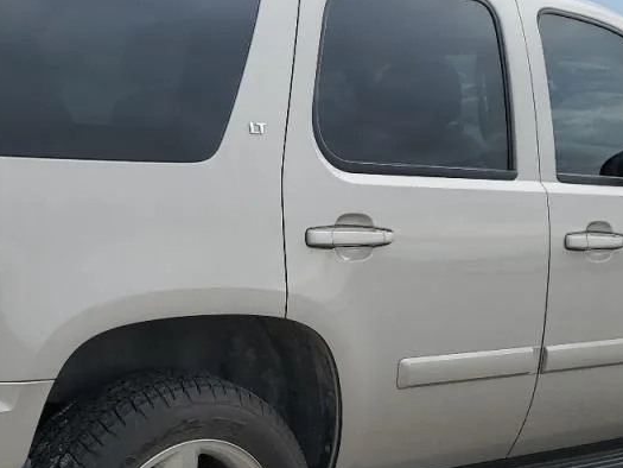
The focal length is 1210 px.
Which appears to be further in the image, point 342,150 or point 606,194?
point 606,194

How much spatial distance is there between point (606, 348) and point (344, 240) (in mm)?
1136

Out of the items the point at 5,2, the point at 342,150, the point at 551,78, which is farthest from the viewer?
the point at 551,78

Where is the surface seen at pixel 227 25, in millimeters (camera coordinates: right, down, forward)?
(-206, -501, 2976)

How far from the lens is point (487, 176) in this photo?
11.3ft

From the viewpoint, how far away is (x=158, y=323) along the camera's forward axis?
9.50 ft

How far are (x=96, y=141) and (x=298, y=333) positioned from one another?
0.75 metres

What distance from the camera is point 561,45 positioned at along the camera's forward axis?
3795mm

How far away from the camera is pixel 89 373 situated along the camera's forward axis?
2826 millimetres

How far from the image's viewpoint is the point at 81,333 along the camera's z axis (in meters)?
2.59

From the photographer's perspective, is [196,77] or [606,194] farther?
[606,194]

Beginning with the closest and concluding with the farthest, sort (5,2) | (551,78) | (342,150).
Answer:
(5,2)
(342,150)
(551,78)

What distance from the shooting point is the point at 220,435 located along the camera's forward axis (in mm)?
2836

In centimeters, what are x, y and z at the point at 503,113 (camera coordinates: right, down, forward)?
(55, -34, 357)

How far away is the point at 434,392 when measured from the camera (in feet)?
10.9

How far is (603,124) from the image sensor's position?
387 cm

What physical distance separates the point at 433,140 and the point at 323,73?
1.38 feet

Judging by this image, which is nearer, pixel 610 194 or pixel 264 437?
pixel 264 437

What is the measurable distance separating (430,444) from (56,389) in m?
1.16

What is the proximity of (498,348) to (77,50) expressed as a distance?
1.48 m

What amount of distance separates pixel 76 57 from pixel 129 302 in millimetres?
555

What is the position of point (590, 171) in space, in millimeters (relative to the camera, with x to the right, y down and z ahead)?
(843, -185, 3788)

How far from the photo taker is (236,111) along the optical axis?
2920 millimetres
